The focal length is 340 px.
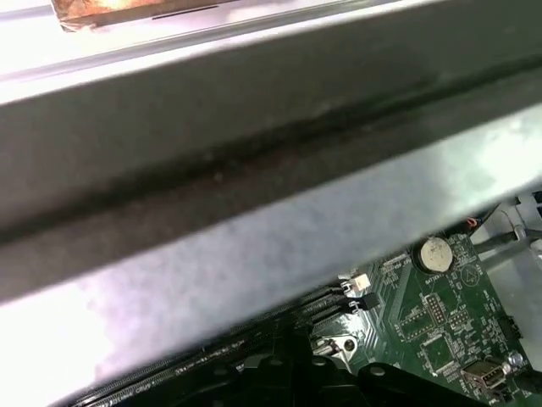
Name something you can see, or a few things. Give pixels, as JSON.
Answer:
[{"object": "case wall", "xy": [253, 170]}]

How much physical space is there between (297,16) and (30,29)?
0.549ft

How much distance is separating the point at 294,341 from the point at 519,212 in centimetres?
19.9

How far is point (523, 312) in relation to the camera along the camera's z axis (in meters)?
0.212

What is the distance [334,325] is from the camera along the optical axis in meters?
0.173

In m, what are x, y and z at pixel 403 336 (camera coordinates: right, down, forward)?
(0.072, 0.069, 0.180)

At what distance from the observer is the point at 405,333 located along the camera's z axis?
18.0cm

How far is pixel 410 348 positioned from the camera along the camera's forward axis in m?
0.179

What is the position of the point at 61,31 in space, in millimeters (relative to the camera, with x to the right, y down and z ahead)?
(-125, -106, 199)

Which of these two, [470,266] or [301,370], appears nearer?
[301,370]

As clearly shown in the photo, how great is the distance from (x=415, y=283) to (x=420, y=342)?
0.032m

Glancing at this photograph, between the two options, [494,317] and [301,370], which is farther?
[494,317]

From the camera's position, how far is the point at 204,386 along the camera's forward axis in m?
0.094

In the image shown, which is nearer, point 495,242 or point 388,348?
point 388,348

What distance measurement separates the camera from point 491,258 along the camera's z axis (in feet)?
0.718

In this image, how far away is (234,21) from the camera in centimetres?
22.3

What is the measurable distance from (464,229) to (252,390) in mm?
158

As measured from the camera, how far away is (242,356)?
0.524ft
